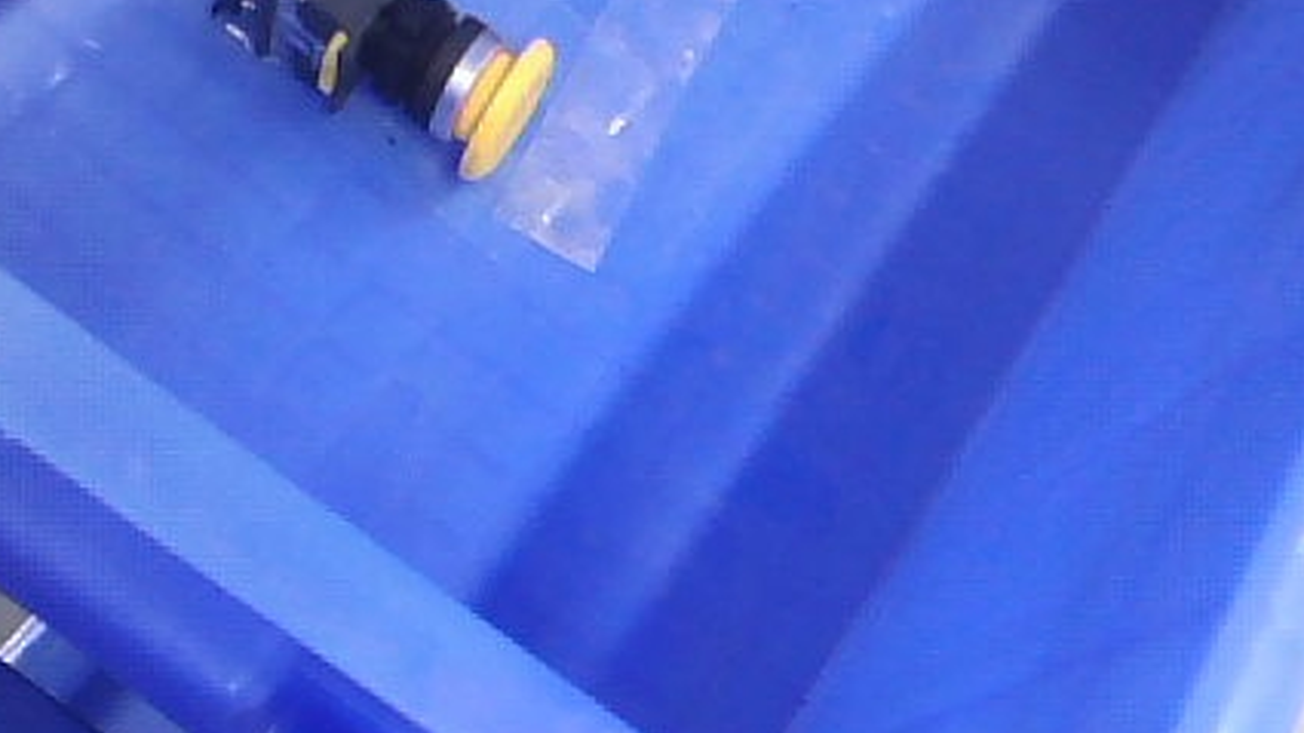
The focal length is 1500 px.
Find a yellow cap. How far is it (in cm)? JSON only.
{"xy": [501, 108], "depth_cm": 36.8}
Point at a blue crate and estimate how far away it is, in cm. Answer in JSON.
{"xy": [691, 584], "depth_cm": 36.8}
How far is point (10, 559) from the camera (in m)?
0.192
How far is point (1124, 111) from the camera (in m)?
0.457
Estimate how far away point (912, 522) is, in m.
0.390
